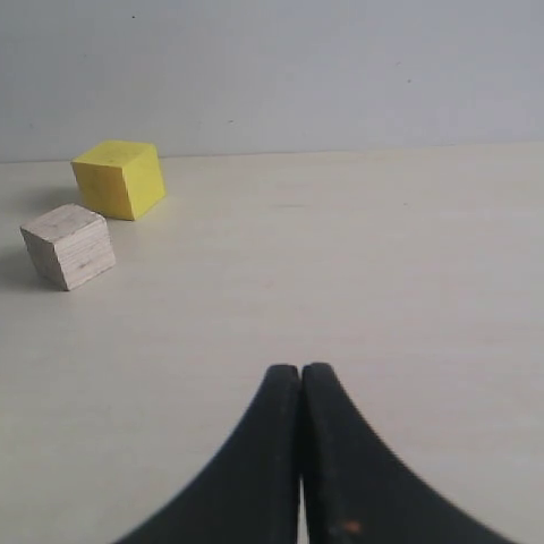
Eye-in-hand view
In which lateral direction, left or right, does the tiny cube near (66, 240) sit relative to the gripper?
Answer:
left
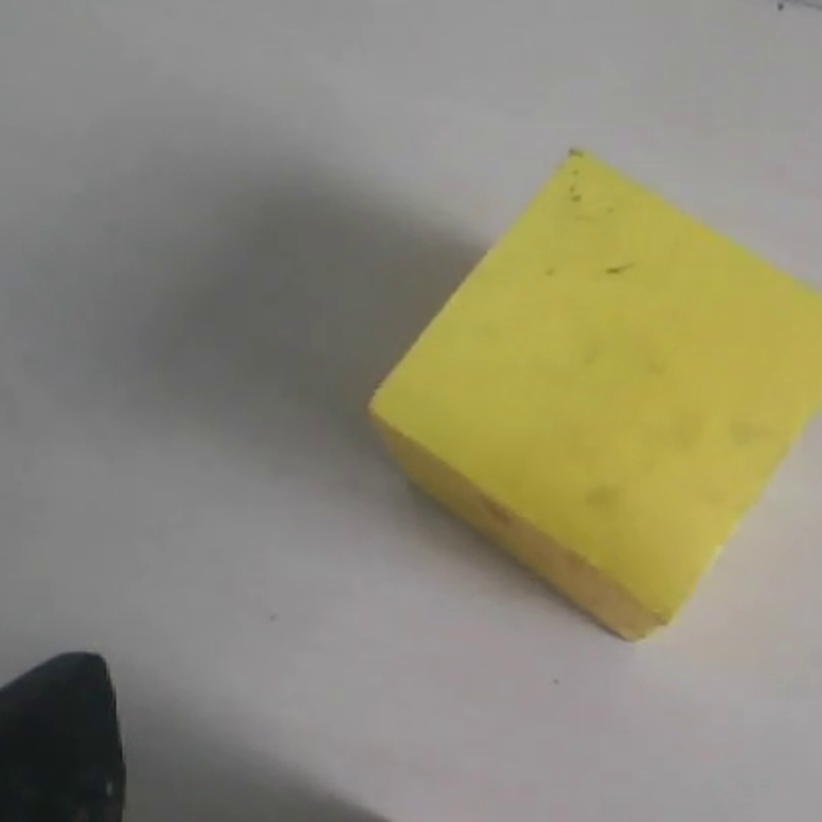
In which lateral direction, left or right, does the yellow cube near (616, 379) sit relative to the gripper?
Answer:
right
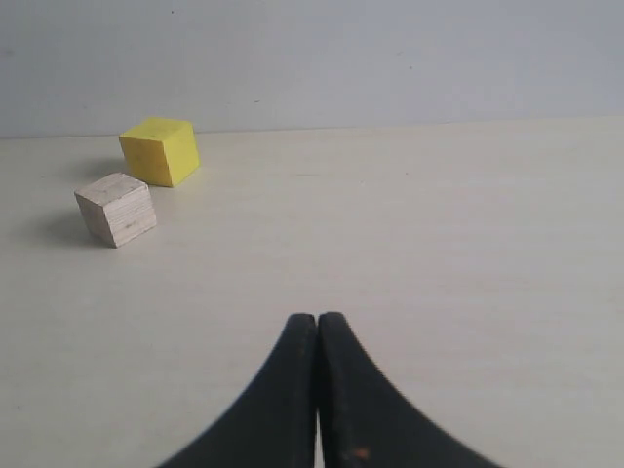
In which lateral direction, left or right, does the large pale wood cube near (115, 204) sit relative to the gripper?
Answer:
left
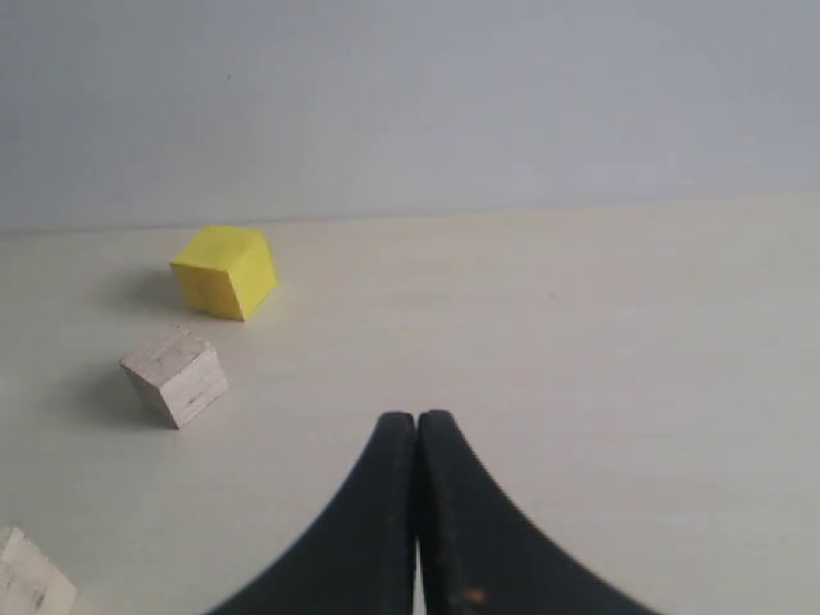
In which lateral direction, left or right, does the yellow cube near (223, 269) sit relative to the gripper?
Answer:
left
